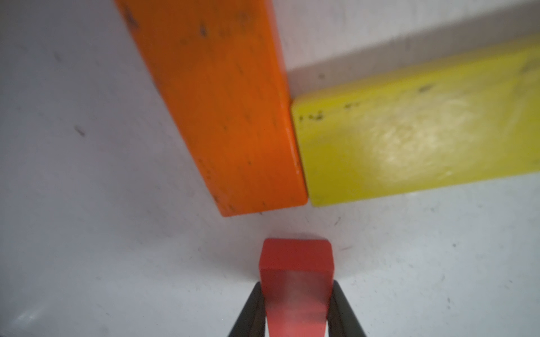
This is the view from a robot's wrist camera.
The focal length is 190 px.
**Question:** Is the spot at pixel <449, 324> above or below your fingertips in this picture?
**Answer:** Below

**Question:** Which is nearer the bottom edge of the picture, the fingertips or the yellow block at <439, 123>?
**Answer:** The fingertips

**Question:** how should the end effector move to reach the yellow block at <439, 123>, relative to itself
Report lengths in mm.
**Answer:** right: 36, then up: 79, then back: 17

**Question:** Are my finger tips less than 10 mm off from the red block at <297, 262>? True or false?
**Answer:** False

